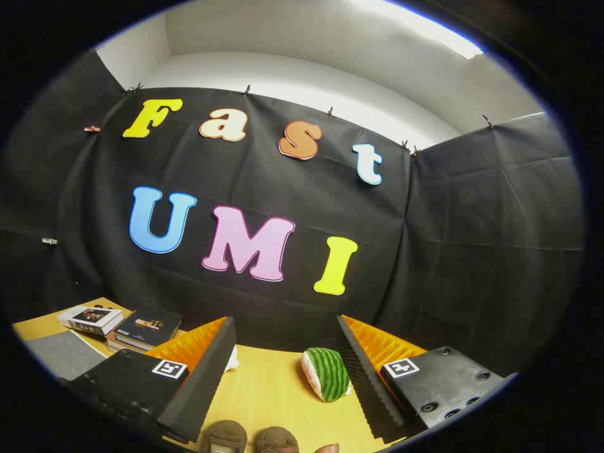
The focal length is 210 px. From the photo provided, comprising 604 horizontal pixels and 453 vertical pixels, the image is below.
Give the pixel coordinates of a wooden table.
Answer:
[265,390]

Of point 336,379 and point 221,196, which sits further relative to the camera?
point 221,196

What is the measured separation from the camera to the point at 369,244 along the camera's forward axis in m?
1.019

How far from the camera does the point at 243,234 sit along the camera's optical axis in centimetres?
84.5

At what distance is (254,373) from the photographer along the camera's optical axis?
19.52 inches

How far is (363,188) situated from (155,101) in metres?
1.339

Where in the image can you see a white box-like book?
(90,319)

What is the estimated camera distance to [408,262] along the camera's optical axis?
3.303 feet

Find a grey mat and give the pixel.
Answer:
(63, 353)

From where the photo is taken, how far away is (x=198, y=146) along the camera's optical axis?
81.1 centimetres

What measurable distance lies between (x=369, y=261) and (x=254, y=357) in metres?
0.749

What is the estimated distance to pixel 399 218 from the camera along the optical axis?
3.627ft

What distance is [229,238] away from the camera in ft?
2.715

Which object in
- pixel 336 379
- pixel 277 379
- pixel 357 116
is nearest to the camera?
pixel 336 379

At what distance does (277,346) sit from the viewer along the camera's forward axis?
0.836m

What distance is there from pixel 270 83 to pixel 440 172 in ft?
3.991

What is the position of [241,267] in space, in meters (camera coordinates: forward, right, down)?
(0.831, -0.253, 0.199)

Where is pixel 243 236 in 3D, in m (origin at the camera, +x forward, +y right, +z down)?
(0.844, -0.247, 0.046)

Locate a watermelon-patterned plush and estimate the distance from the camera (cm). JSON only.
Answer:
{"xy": [326, 374], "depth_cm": 42.3}

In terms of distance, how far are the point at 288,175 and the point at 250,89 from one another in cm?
73.7

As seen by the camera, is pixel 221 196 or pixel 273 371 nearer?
pixel 273 371
